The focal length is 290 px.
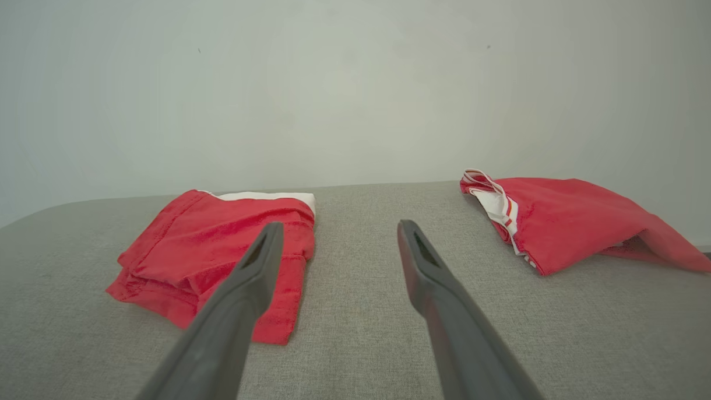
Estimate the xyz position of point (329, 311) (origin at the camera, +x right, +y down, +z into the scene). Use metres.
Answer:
(-0.022, 0.095, 0.238)

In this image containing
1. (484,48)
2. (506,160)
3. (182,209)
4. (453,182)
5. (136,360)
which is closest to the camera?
(136,360)

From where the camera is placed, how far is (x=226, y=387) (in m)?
0.059

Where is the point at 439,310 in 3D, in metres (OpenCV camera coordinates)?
(0.023, 0.030, 0.075)

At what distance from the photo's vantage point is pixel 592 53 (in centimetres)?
55.4

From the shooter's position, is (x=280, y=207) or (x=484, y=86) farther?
(x=484, y=86)

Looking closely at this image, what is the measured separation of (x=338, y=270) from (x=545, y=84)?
579mm

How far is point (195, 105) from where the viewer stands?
0.636 m

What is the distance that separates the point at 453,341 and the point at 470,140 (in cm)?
62.9

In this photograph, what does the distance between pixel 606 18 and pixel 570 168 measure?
0.940 ft

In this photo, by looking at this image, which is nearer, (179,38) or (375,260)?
(375,260)

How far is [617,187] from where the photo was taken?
2.126 feet

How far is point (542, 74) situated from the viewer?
1.883 feet

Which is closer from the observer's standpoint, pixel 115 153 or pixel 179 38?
pixel 179 38

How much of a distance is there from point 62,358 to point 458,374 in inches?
12.64

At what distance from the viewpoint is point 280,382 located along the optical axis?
0.617 ft

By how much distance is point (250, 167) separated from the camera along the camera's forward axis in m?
0.685

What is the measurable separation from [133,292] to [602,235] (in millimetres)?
418

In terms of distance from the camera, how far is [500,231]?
32.1 centimetres

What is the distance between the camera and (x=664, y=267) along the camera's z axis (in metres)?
0.264

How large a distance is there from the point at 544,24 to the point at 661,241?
1.535ft

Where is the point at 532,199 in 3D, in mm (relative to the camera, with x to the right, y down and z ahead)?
(201, -1, 326)

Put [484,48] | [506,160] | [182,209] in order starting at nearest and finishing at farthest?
[182,209] → [484,48] → [506,160]
